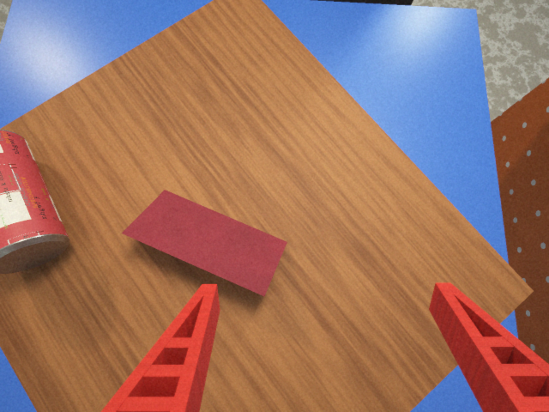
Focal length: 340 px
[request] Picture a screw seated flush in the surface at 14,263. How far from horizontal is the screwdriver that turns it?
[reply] 0 deg
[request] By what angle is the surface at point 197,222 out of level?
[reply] 35 deg
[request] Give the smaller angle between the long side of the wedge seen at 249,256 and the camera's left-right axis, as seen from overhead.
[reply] 23 deg
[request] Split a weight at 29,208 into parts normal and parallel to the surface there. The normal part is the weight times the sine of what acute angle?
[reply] 40 deg
